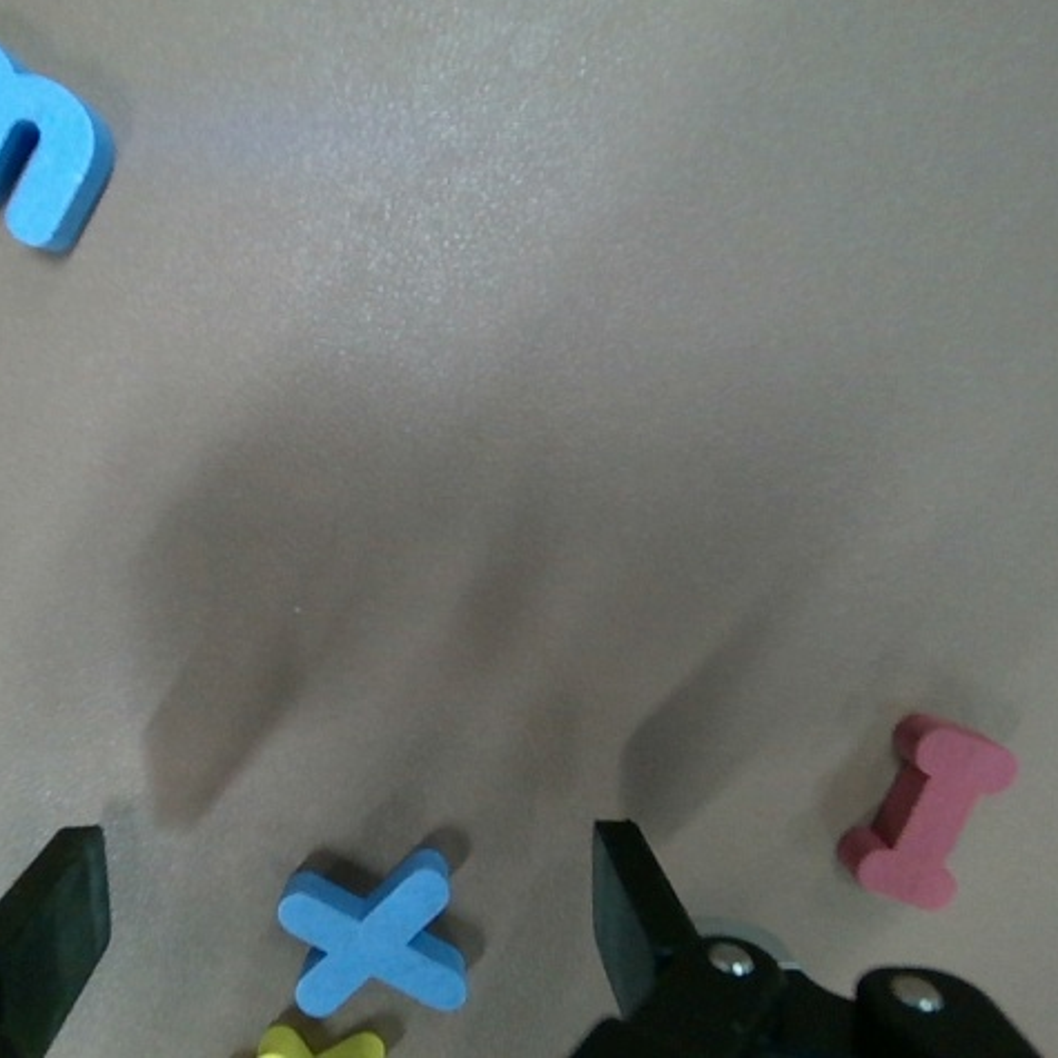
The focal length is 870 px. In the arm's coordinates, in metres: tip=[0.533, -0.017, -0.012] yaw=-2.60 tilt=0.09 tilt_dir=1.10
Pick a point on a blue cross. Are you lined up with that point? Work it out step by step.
Blue cross: at (370, 936)
Spot straight below the gripper: (350, 840)
Offset right in the image ≈ 0.004 m
Offset up in the image ≈ -0.012 m
Image right, in the arm's axes = (cos(yaw), sin(yaw)) = (cos(-2.60), sin(-2.60)) = (-0.857, -0.516)
Image up, in the arm's axes = (-sin(yaw), cos(yaw)) = (0.516, -0.857)
Move = offset right × image right + offset up × image up = 0.004 × (-0.857, -0.516) + (-0.012) × (0.516, -0.857) = (-0.010, 0.008) m
Goal = tip + move = (0.533, -0.017) + (-0.010, 0.008) = (0.523, -0.009) m
Distance to move = √((-0.010)² + 0.008²) = 0.013 m
Lined up (within 0.02 m)? 0.013 < 0.02, so yes
